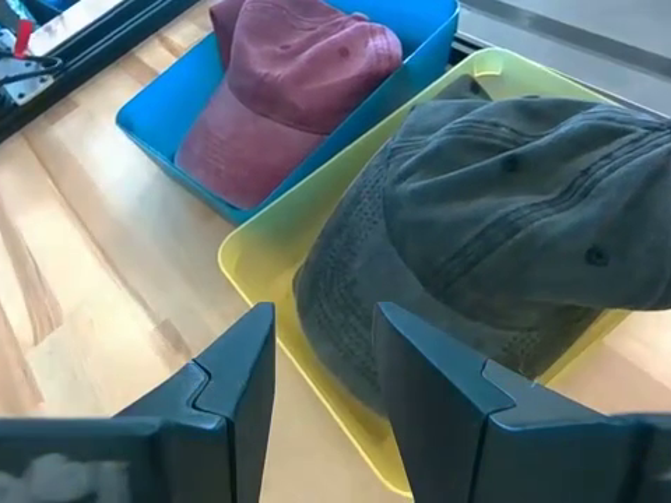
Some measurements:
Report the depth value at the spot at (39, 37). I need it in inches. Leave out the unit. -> 21.0
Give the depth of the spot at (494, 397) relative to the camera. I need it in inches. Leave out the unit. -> 2.6
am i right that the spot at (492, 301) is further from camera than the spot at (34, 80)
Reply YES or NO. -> NO.
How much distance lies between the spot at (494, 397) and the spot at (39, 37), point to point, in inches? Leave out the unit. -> 26.7
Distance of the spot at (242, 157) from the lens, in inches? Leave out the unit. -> 13.7
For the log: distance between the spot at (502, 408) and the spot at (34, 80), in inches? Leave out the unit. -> 23.9
